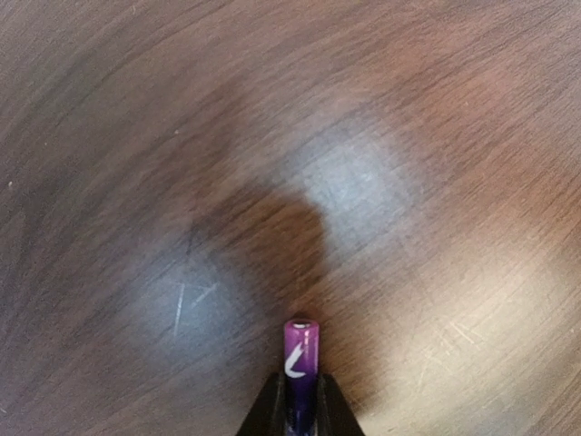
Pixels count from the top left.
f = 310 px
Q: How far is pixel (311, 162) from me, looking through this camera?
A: 93 millimeters
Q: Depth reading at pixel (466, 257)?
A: 92 millimeters
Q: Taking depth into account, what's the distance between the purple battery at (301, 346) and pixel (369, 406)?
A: 38 millimeters
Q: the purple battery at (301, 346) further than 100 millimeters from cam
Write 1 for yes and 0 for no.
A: 0
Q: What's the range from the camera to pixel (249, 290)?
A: 95 millimeters
